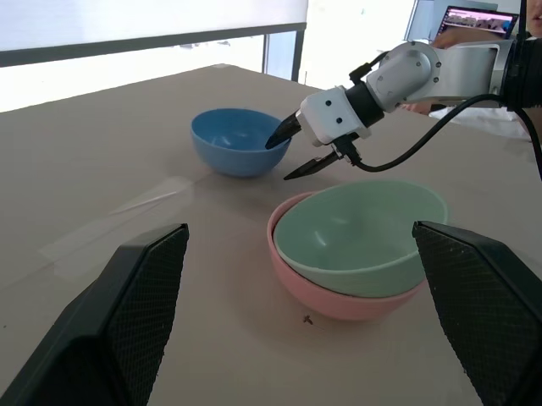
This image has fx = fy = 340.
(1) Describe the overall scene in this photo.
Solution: Three bowls sit on a pale tabletop, with one nested inside another and the third standing apart. A robot arm reaches in from the right towards the separate bowl, and dark gripper fingers frame the view in the foreground. Bright light comes in from the background, where part of a person and a lit screen can also be seen.
(2) What depth would a depth sensor at the camera report for the point at (2, 189)?
Solution: 0.397 m
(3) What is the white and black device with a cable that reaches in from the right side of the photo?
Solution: A robot arm with a gripper
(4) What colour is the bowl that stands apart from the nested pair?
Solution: The bowl standing apart is blue.
(5) What margin of depth does the point at (68, 89) have over the point at (426, 260)?
Solution: 0.741 m
(6) Looking at this photo, would you say the point at (32, 250) is nearer to the camera than the pink bowl located at (340, 299)?
Solution: No
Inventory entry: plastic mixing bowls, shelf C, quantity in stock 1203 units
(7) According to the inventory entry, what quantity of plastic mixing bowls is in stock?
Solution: 1203 units
